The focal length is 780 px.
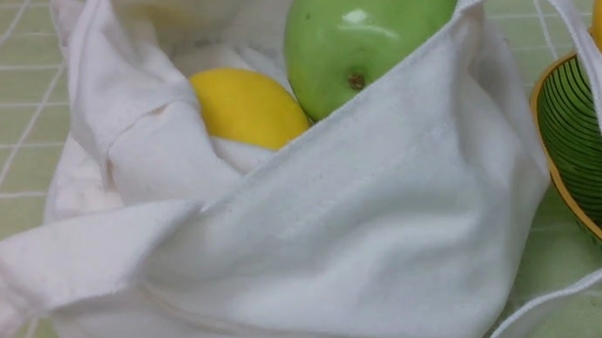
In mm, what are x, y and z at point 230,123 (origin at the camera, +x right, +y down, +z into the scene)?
(-26, -16, 293)

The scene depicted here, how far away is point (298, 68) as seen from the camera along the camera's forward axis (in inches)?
12.10

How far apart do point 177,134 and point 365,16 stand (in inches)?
3.38

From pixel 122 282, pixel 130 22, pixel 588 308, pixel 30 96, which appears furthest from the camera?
pixel 30 96

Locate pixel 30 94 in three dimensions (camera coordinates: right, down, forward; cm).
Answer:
(-14.9, -4.1, 45.9)

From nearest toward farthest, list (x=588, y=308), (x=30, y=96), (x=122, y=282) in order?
(x=122, y=282)
(x=588, y=308)
(x=30, y=96)

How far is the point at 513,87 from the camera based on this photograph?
0.281 metres

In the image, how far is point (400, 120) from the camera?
0.764ft

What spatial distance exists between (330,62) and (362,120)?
0.235 feet

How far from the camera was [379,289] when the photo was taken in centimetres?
24.0

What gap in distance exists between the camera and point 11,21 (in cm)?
53.4

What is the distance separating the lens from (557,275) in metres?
0.296

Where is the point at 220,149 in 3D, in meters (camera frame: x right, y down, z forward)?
(-0.026, -0.006, 0.258)

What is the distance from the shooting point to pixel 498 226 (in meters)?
0.245

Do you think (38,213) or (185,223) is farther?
(38,213)

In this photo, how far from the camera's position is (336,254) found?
242 mm

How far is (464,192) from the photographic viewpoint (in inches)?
9.44

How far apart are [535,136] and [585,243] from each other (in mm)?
57

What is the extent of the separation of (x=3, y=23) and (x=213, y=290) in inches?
13.99

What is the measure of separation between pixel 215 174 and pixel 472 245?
0.083 meters

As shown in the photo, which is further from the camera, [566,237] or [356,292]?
[566,237]

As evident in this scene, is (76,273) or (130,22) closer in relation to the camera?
(76,273)

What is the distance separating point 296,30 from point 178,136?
0.079 metres
